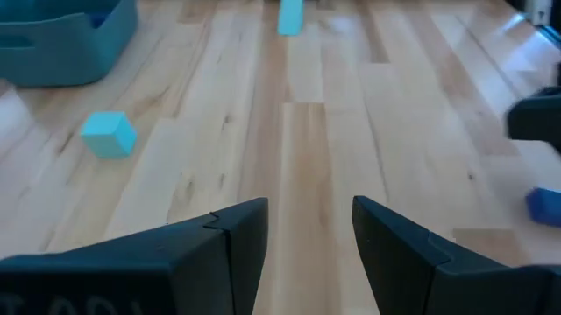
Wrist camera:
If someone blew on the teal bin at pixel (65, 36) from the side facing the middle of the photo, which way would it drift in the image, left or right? Left.
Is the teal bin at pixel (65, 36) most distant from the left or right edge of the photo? Right.
